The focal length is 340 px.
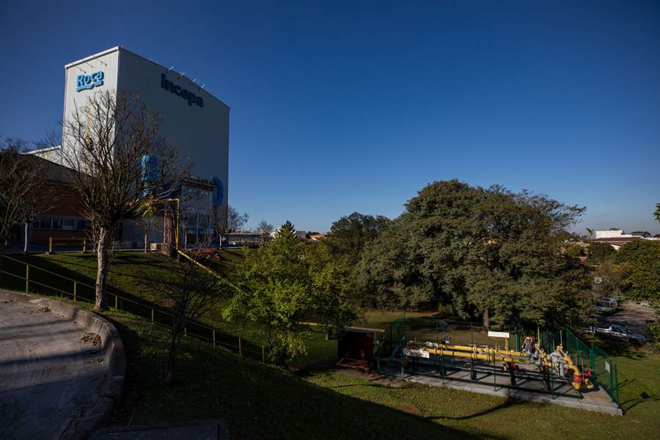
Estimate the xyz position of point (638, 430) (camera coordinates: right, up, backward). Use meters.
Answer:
(10.59, -7.24, -11.59)

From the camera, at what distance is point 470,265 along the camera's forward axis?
80.9 feet

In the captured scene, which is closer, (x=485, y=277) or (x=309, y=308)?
(x=309, y=308)

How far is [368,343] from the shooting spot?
17.6m

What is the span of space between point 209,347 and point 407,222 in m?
23.6

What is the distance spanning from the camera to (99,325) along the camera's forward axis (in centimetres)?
941

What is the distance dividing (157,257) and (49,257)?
24.9ft

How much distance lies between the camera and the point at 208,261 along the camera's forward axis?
3152 centimetres

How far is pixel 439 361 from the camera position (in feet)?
57.8

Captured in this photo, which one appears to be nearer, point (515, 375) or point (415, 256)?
point (515, 375)

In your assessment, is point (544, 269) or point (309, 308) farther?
point (544, 269)

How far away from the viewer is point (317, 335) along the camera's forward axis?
966 inches

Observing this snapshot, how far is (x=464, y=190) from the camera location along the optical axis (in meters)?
30.4

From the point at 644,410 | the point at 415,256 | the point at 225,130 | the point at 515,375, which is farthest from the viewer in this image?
the point at 225,130

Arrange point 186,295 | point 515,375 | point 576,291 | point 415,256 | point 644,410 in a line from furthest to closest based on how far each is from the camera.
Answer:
point 415,256
point 576,291
point 515,375
point 644,410
point 186,295

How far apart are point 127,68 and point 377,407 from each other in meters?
54.5

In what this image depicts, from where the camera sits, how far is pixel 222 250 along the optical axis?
4197 cm

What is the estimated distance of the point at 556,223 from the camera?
1000 inches

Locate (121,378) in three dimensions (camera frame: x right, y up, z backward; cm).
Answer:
(-374, -283, -605)

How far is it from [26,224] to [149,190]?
1001 centimetres

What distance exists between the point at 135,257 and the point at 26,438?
26.3 m

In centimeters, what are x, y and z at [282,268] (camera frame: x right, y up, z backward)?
(-235, -238, -1673)

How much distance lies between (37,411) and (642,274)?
85.3 ft
